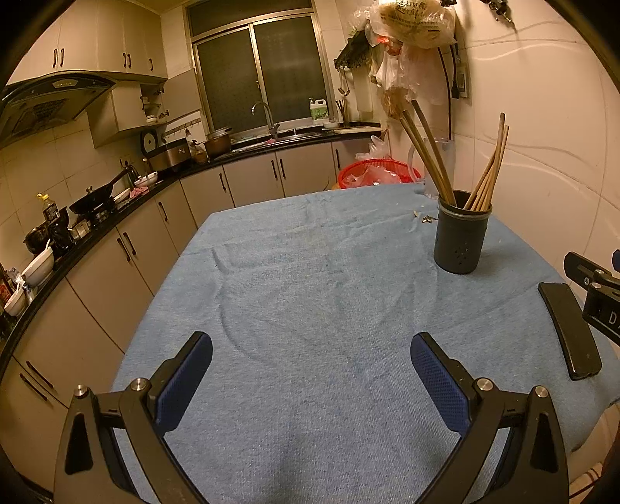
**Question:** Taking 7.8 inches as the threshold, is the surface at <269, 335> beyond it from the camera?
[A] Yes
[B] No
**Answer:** A

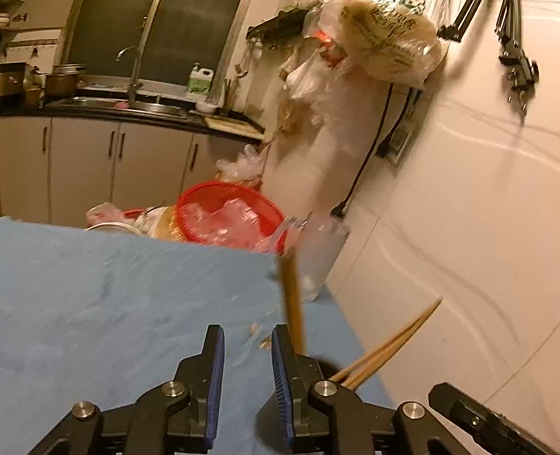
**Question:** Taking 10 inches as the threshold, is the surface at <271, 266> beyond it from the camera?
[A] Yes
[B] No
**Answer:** A

